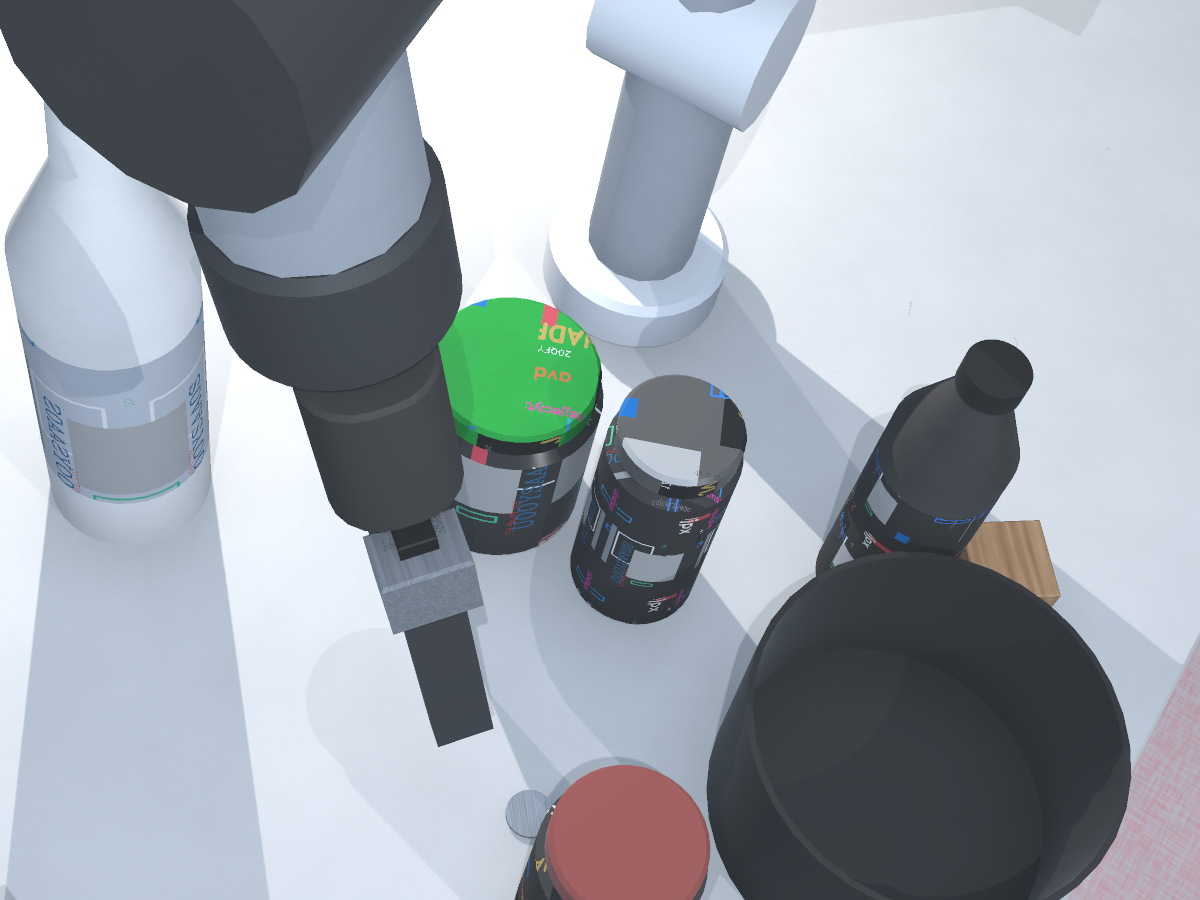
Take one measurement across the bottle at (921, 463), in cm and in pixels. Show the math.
Physical size ≈ 5.7 cm
Edges: (879, 441), (994, 503)
Size in the image = sqrt((994 - 879)^2 + (503 - 441)^2) = 131 px
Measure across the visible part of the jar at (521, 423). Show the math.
Physical size ≈ 12.7 cm
Edges: (518, 298), (526, 550)
Size in the image = sqrt((526 - 518)^2 + (550 - 298)^2) = 252 px
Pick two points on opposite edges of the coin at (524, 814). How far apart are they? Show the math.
Physical size ≈ 2.1 cm
Edges: (516, 832), (536, 791)
Size in the image = sqrt((536 - 516)^2 + (832 - 791)^2) = 46 px
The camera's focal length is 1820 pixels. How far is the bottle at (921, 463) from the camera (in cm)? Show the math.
Distance = focal length * physical size / size in the image = 1820 * 5.7 / 131 = 79.2 cm
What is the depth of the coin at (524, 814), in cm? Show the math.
Distance = focal length * physical size / size in the image = 1820 * 2.1 / 46 = 83.1 cm
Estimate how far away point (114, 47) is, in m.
0.355
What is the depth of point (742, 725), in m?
0.777
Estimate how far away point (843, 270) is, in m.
1.027
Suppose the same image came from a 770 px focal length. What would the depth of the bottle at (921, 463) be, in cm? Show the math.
Distance = focal length * physical size / size in the image = 770 * 5.7 / 131 = 33.5 cm
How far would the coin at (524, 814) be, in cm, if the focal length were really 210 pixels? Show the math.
Distance = focal length * physical size / size in the image = 210 * 2.1 / 46 = 9.6 cm
